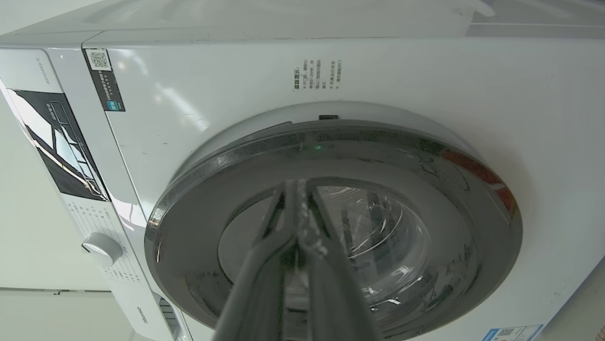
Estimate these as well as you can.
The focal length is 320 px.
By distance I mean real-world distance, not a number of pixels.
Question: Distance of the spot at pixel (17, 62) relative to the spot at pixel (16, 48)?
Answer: around 18 mm

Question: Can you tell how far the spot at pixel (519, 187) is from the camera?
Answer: around 425 mm

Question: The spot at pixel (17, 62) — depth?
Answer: around 340 mm

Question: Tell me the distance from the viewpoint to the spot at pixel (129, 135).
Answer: around 377 mm

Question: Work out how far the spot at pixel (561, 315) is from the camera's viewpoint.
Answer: around 607 mm

